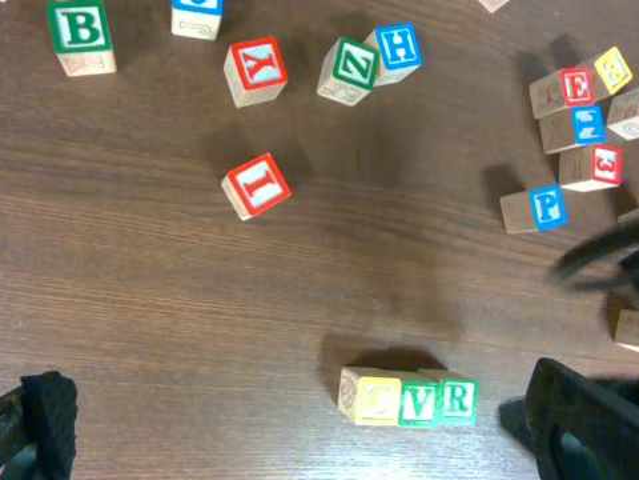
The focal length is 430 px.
Q: from the fingertips, is the yellow block at pixel (611, 67) under 0.2 m away
A: Nope.
